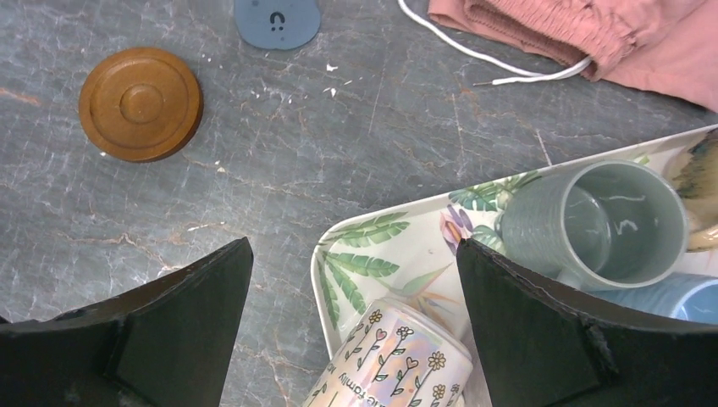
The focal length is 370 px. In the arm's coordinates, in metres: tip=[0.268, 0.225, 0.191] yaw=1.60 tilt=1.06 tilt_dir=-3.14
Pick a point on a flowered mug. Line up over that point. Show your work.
Flowered mug: pixel (400, 365)
Going straight down, the gripper lands at: (347, 258)
Error right in the image: about 0.032 m
Error up in the image: about -0.069 m
Image right, in the arm's axes = (cos(yaw), sin(yaw)) = (cos(1.60), sin(1.60)) = (-0.029, 1.000)
Image up, in the arm's axes = (-sin(yaw), cos(yaw)) = (-1.000, -0.029)
Move = error right * image right + error up * image up = 0.032 * (-0.029, 1.000) + (-0.069) * (-1.000, -0.029) = (0.068, 0.034) m
Goal = tip + move = (0.268, 0.225) + (0.068, 0.034) = (0.336, 0.259) m
Distance to move = sqrt(0.068^2 + 0.034^2) = 0.076 m
Lined up to begin with (within 0.02 m)? 0.076 >= 0.02, so no
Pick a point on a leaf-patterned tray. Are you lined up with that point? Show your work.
Leaf-patterned tray: pixel (384, 253)
Going straight down, the gripper lands at: (347, 258)
Error right in the image: about 0.033 m
Error up in the image: about 0.003 m
Image right, in the arm's axes = (cos(yaw), sin(yaw)) = (cos(1.60), sin(1.60)) = (-0.029, 1.000)
Image up, in the arm's axes = (-sin(yaw), cos(yaw)) = (-1.000, -0.029)
Move = error right * image right + error up * image up = 0.033 * (-0.029, 1.000) + 0.003 * (-1.000, -0.029) = (-0.004, 0.033) m
Goal = tip + move = (0.268, 0.225) + (-0.004, 0.033) = (0.264, 0.258) m
Distance to move = sqrt((-0.004)^2 + 0.033^2) = 0.033 m
Lined up (within 0.02 m)? 0.033 >= 0.02, so no
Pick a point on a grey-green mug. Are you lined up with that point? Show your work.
Grey-green mug: pixel (592, 226)
Going straight down, the gripper lands at: (347, 258)
Error right in the image: about 0.219 m
Error up in the image: about 0.027 m
Image right, in the arm's axes = (cos(yaw), sin(yaw)) = (cos(1.60), sin(1.60)) = (-0.029, 1.000)
Image up, in the arm's axes = (-sin(yaw), cos(yaw)) = (-1.000, -0.029)
Move = error right * image right + error up * image up = 0.219 * (-0.029, 1.000) + 0.027 * (-1.000, -0.029) = (-0.033, 0.218) m
Goal = tip + move = (0.268, 0.225) + (-0.033, 0.218) = (0.235, 0.443) m
Distance to move = sqrt((-0.033)^2 + 0.218^2) = 0.220 m
Lined up (within 0.02 m)? 0.220 >= 0.02, so no
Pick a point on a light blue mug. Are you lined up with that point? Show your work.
Light blue mug: pixel (682, 298)
Going straight down, the gripper lands at: (347, 258)
Error right in the image: about 0.220 m
Error up in the image: about -0.029 m
Image right, in the arm's axes = (cos(yaw), sin(yaw)) = (cos(1.60), sin(1.60)) = (-0.029, 1.000)
Image up, in the arm's axes = (-sin(yaw), cos(yaw)) = (-1.000, -0.029)
Move = error right * image right + error up * image up = 0.220 * (-0.029, 1.000) + (-0.029) * (-1.000, -0.029) = (0.023, 0.221) m
Goal = tip + move = (0.268, 0.225) + (0.023, 0.221) = (0.291, 0.446) m
Distance to move = sqrt(0.023^2 + 0.221^2) = 0.222 m
Lined up (within 0.02 m)? 0.222 >= 0.02, so no
